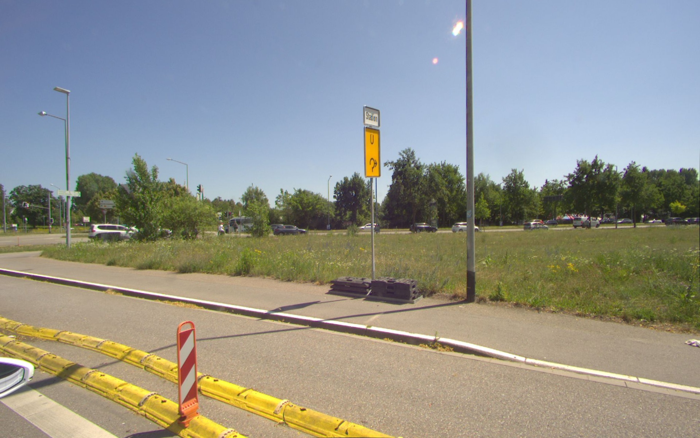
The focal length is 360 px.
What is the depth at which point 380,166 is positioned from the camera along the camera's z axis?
721 cm

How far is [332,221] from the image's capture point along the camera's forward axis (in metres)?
76.2

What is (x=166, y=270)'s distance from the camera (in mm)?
11212

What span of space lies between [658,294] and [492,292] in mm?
2991

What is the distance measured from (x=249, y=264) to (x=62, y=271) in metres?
6.71

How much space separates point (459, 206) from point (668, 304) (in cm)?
7308

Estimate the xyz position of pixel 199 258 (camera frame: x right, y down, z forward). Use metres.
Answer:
(-4.59, 0.97, 10.91)

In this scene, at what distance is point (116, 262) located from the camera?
42.7 ft

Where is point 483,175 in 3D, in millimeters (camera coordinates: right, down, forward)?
(29119, -10679, 78450)

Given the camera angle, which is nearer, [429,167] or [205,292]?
[205,292]

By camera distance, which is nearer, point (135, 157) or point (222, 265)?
point (222, 265)

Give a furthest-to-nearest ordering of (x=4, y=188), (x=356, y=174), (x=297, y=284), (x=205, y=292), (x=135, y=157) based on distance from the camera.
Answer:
(x=356, y=174) > (x=135, y=157) > (x=4, y=188) > (x=297, y=284) > (x=205, y=292)

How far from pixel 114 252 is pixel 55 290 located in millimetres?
7392

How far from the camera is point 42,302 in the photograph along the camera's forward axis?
737cm

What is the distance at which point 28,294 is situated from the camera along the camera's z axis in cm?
835

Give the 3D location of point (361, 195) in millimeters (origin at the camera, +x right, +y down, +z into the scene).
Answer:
(2042, -5530, 69389)

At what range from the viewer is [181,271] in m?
10.7

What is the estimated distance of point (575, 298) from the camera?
6.27 m

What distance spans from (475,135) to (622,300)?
366 cm

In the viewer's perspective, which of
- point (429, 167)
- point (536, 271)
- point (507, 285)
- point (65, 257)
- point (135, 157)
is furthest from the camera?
point (429, 167)

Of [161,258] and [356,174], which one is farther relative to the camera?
[356,174]

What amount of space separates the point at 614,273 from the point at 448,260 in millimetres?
5291

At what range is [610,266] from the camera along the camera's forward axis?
873 cm
